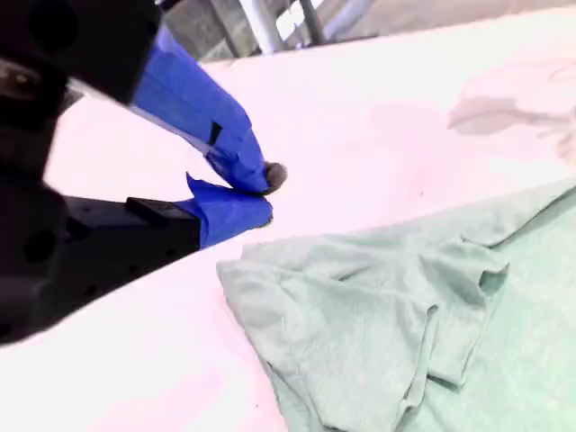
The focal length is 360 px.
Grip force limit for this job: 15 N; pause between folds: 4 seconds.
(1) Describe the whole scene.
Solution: A dark gripper with blue-wrapped fingers reaches in from the left over a bright, pinkish-white surface. A pale green cloth with a folded section lies at the lower right. Some bar-like shapes can be seen in the background at the top.
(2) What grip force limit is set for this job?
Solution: The grip force limit is 15 N.
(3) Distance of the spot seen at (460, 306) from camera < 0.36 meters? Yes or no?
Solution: yes
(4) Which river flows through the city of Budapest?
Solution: The Danube
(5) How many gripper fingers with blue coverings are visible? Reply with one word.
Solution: Two
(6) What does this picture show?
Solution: A black gripper with blue-covered fingertips is held over a pale surface beside a light green piece of fabric.
